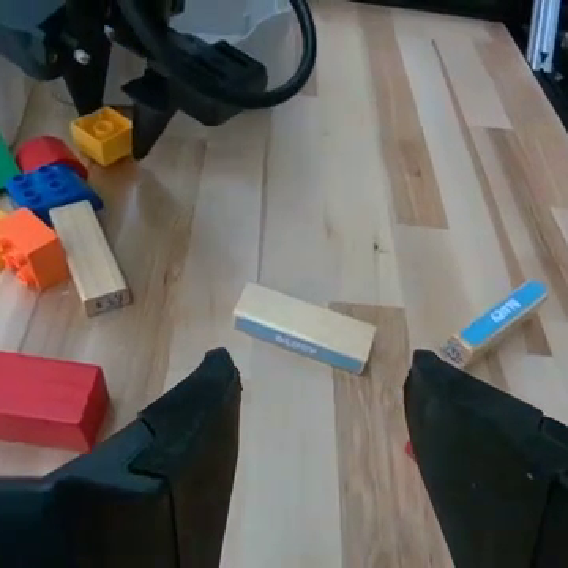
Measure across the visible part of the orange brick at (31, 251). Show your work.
Actual size ≈ 4.3 cm
Edge pixels: (13, 214), (49, 286)
Apparent size = √((49 - 13)² + (286 - 214)²) = 80 px
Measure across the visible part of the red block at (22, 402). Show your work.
Actual size ≈ 3.8 cm
Edge pixels: (17, 441), (30, 355)
Apparent size = √((30 - 17)² + (441 - 355)²) = 87 px
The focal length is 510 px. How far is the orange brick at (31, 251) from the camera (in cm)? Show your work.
Distance = focal length · actual size / apparent size = 510 · 4.3 / 80 = 27.4 cm
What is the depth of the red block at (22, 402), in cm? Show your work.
Distance = focal length · actual size / apparent size = 510 · 3.8 / 87 = 22.3 cm
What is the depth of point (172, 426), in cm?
7.0
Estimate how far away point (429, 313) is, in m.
0.309
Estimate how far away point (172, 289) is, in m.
0.297
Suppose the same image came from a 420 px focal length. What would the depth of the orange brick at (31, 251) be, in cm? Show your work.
Distance = focal length · actual size / apparent size = 420 · 4.3 / 80 = 22.6 cm
